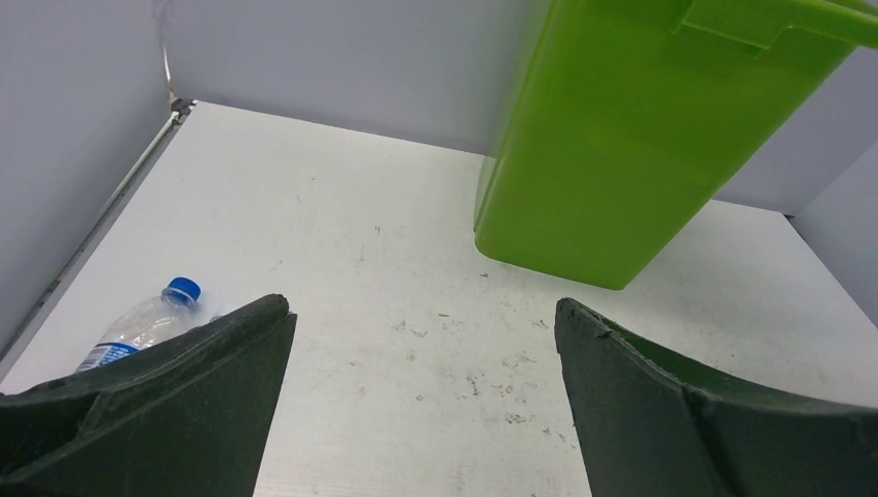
Straight-line range from the fingertips to the bottle at (156, 320): 355 mm.
The lateral correction needed for the bin at (660, 83) is to the right.
